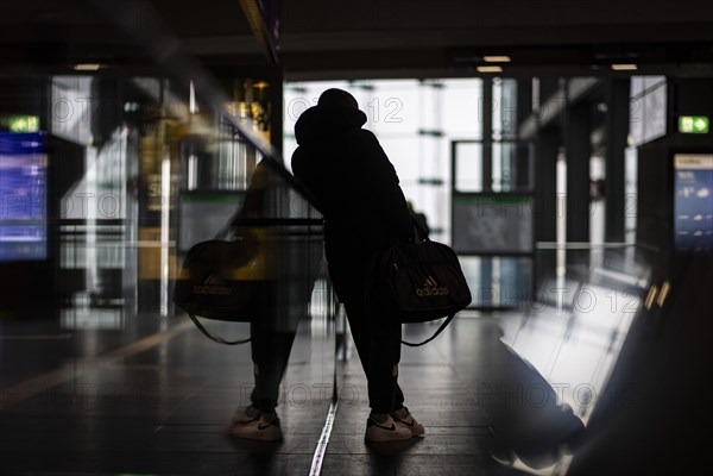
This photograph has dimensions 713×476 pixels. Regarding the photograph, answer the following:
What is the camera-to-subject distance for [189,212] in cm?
202

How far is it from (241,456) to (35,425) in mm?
1288

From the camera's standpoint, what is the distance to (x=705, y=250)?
1098 cm

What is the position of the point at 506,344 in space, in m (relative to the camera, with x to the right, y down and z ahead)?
(1.38, 0.98, 9.39)

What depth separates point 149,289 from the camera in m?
1.73

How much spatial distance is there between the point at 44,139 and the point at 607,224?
16.5 meters

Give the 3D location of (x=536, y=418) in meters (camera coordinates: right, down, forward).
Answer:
(0.88, 0.88, 5.00)

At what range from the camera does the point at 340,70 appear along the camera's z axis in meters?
12.1

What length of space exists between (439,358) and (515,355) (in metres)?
0.72

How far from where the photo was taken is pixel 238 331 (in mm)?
2570

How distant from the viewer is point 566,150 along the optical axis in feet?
67.5

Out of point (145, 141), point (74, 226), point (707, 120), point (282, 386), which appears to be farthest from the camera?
point (707, 120)

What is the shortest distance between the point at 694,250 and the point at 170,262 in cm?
986

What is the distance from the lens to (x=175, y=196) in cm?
184

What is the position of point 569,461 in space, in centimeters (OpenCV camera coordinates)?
(82, 85, 391)

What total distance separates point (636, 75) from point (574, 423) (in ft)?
25.8

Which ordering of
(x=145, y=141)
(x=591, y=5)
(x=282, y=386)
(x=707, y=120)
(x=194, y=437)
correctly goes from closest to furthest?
(x=145, y=141)
(x=194, y=437)
(x=282, y=386)
(x=591, y=5)
(x=707, y=120)

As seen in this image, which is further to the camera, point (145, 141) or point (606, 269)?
point (606, 269)

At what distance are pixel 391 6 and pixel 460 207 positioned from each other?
4.71 meters

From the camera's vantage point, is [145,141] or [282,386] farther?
[282,386]

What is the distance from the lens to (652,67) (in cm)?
1166

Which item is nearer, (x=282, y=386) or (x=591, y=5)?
(x=282, y=386)

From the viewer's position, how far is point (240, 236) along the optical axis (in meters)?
2.50
